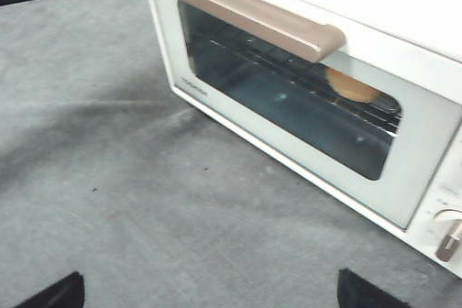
**Question:** Where's the cream-white oven relative to the claw, left or right?
**Answer:** right

**Question:** Hey, is the hand aimed at the handle at [310, 39] to within about 40 mm?
**Answer:** no

**Question:** Given the gripper's current pointing direction, how far ahead of the fingertips is the handle at [310, 39]? (in mm)
**Answer:** 156 mm

